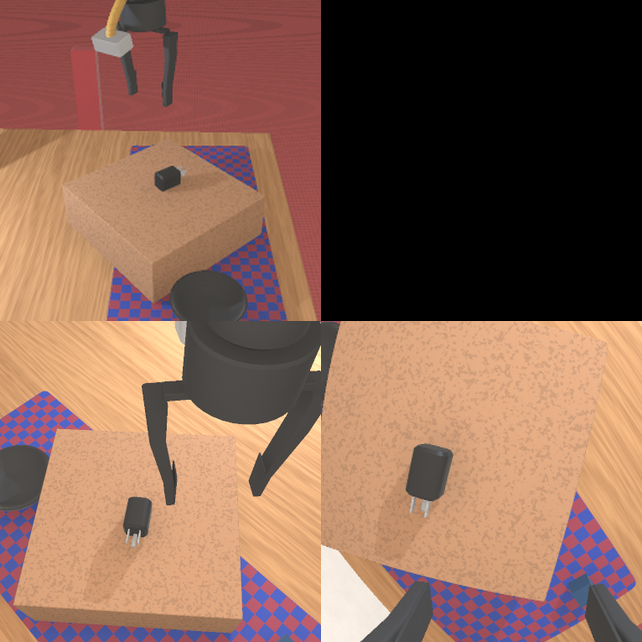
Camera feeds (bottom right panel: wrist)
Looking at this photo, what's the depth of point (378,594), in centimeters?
37.8 centimeters.
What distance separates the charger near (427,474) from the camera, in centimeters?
21.3 centimeters.
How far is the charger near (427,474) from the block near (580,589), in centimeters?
22.3 centimeters.
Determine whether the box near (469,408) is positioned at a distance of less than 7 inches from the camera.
No.
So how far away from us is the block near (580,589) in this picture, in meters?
0.306 meters.
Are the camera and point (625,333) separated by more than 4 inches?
Yes.
